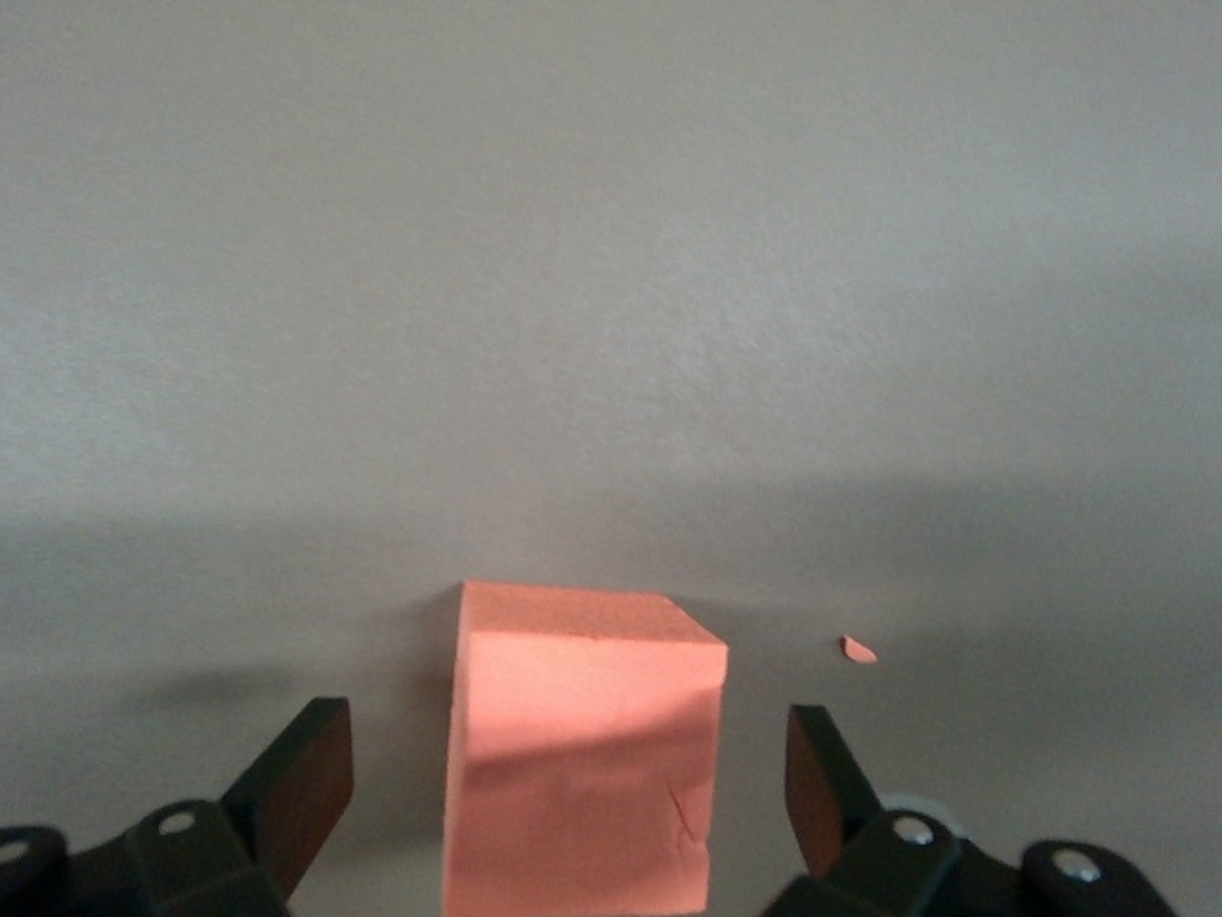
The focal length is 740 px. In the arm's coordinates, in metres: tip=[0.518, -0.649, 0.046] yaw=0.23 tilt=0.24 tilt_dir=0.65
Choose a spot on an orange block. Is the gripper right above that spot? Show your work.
Orange block: at (587, 692)
Spot straight below the gripper: (570, 746)
Error right in the picture ≈ 0.002 m
Error up in the picture ≈ 0.017 m
Picture right, in the arm's axes = (cos(yaw), sin(yaw)) = (cos(0.23), sin(0.23)) = (0.974, 0.228)
Picture up, in the arm's axes = (-sin(yaw), cos(yaw)) = (-0.228, 0.974)
Move = error right · picture right + error up · picture up = 0.002 · (0.974, 0.228) + 0.017 · (-0.228, 0.974) = (-0.002, 0.017) m
New position = tip + move = (0.518, -0.649) + (-0.002, 0.017) = (0.516, -0.632) m
Distance to move = √((-0.002)² + 0.017²) = 0.017 m
Lined up (within 0.02 m)? 0.017 < 0.02, so yes
